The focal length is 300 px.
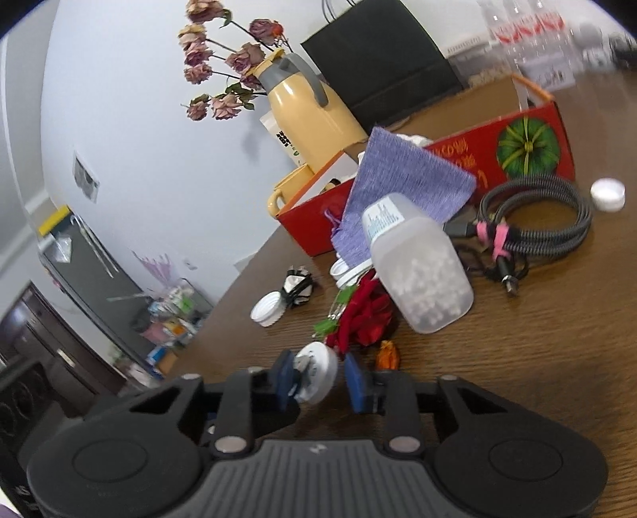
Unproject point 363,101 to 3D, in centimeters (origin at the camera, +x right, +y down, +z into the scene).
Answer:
(9.8, -41.1, 55.6)

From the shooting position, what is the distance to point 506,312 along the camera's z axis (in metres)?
0.14

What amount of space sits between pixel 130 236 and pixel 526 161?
2171 millimetres

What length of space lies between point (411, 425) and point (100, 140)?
1845 mm

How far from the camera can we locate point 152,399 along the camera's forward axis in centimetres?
7.2

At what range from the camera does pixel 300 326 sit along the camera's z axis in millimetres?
276

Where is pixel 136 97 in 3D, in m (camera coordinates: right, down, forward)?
(-0.769, -0.798, 0.872)

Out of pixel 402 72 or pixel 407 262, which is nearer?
pixel 407 262

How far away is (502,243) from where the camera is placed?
0.512 feet

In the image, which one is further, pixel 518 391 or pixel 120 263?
pixel 120 263

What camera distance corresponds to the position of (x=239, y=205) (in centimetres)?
112.1

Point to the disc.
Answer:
(317, 371)

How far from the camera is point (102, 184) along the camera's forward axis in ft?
4.73

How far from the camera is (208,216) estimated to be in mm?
1250

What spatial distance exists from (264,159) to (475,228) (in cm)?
88.6

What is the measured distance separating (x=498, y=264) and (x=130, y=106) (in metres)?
1.44

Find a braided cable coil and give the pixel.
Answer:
(538, 223)

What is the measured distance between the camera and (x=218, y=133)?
0.90 meters

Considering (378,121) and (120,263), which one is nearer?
(378,121)
